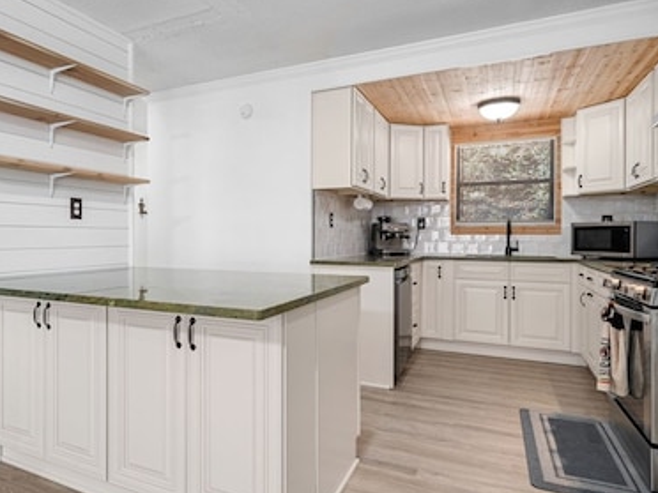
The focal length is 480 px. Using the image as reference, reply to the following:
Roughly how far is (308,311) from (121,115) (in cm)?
213

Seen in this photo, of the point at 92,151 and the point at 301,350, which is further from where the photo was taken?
the point at 92,151

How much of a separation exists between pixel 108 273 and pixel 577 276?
3723 millimetres

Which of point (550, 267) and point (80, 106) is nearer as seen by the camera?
point (80, 106)

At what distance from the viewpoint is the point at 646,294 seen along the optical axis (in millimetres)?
2448

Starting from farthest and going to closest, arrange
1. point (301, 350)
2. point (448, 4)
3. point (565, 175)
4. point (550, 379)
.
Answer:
point (565, 175)
point (550, 379)
point (448, 4)
point (301, 350)

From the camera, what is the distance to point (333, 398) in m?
2.11

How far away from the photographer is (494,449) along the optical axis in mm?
2730

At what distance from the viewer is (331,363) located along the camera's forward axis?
208cm

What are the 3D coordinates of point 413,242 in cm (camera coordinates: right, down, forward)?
(85, -4, 544)

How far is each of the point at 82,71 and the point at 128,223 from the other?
1.06 m

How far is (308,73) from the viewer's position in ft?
12.6

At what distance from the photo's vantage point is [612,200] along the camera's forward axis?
4.87 m

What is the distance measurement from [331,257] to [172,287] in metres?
2.32

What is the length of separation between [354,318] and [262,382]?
2.75 ft

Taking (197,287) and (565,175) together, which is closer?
(197,287)

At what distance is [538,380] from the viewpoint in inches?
159

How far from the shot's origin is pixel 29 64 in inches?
93.6

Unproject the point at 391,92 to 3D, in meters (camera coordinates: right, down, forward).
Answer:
(0.47, -1.25, 4.02)

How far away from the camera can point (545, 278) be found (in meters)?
4.52

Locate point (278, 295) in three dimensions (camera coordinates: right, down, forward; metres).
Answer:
(-0.19, 0.18, 1.73)

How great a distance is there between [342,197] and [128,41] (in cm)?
227

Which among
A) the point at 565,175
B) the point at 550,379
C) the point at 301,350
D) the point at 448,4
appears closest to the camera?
the point at 301,350
